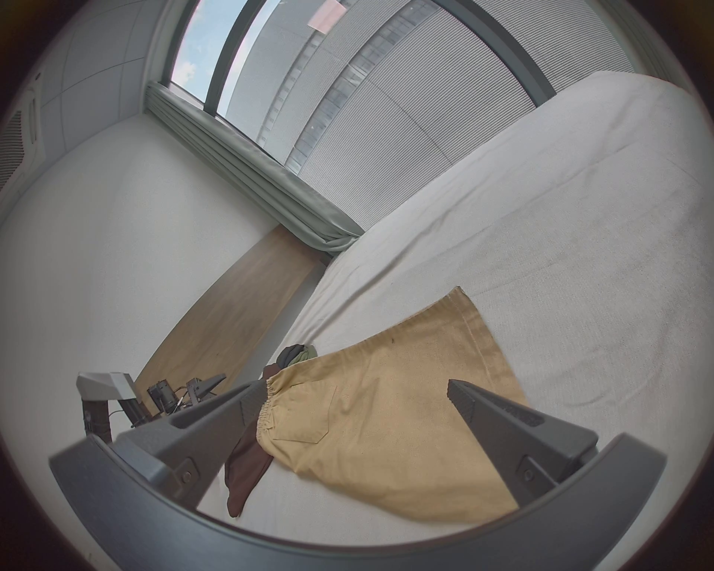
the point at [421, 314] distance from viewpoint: 0.29 meters
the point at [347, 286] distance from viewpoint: 0.70 meters
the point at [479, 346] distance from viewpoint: 0.18 meters
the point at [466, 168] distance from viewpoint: 0.58 meters
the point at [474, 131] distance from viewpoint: 0.69 meters
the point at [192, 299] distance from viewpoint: 0.82 meters
